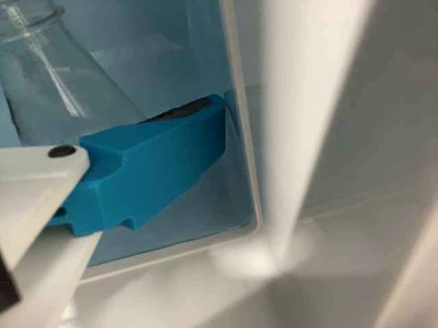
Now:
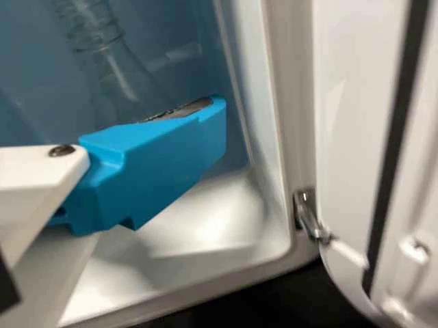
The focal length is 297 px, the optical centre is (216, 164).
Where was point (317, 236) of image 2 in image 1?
out of view
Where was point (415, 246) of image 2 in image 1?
out of view
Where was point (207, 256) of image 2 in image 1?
out of view
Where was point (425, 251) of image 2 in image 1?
out of view
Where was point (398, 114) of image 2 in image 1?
out of view
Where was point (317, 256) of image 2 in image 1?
out of view
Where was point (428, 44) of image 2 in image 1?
out of view
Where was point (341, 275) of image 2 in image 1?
out of view
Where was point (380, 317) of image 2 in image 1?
out of view
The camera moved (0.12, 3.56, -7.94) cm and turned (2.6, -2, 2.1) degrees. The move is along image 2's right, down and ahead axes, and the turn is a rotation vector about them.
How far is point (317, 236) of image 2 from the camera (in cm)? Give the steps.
In image 1: out of view, so can't triangulate
Estimated depth: about 15.5 cm
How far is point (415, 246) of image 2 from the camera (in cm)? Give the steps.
In image 1: out of view, so can't triangulate
Estimated depth: about 11.1 cm
